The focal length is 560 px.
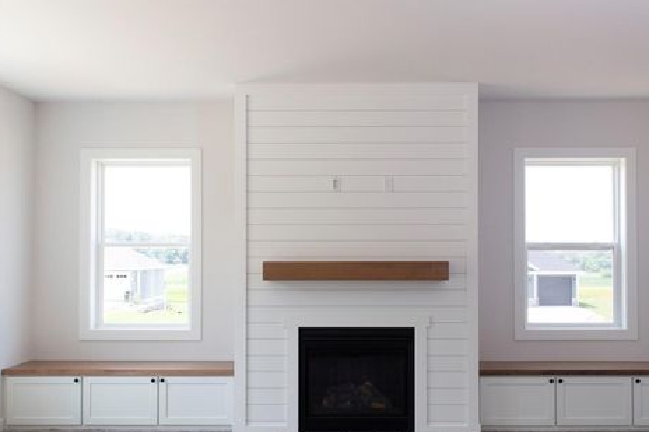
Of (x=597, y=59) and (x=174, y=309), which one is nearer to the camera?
(x=597, y=59)

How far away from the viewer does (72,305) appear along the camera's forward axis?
4885 millimetres

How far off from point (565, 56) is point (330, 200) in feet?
6.25

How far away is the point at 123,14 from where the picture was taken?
3130mm

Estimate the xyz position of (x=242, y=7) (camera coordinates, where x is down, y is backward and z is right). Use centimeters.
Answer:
(-108, -301, -42)

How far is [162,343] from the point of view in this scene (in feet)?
15.8

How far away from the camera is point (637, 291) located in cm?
450

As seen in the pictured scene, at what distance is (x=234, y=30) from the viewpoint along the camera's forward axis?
3.31 metres

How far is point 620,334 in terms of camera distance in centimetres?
450

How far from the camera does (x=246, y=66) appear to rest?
3.95m

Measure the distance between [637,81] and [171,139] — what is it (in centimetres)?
377

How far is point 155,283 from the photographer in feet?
16.2

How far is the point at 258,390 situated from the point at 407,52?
2656 mm

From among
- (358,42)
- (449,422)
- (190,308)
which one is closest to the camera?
(358,42)

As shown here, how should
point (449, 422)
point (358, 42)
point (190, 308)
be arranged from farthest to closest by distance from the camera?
1. point (190, 308)
2. point (449, 422)
3. point (358, 42)

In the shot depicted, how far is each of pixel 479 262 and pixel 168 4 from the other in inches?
114

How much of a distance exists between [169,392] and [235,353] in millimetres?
648

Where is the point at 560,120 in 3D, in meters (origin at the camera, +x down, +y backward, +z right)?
(-0.81, -4.66, 2.01)

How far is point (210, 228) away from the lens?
191 inches

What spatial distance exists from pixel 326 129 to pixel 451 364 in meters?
2.02

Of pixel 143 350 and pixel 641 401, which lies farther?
pixel 143 350

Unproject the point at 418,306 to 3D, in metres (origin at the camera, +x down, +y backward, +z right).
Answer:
(0.69, -4.16, 0.72)
